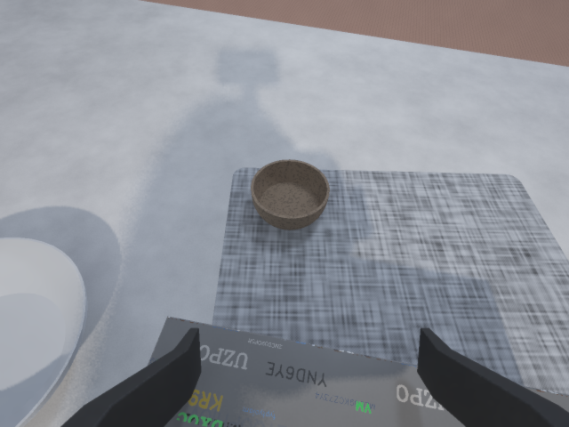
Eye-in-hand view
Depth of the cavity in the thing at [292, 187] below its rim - 0.023m
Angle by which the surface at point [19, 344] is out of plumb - 90 degrees
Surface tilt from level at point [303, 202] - 0 degrees
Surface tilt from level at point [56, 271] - 50 degrees
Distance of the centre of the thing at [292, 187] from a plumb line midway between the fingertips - 0.149m
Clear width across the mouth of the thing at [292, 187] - 0.063m
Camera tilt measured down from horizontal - 52 degrees
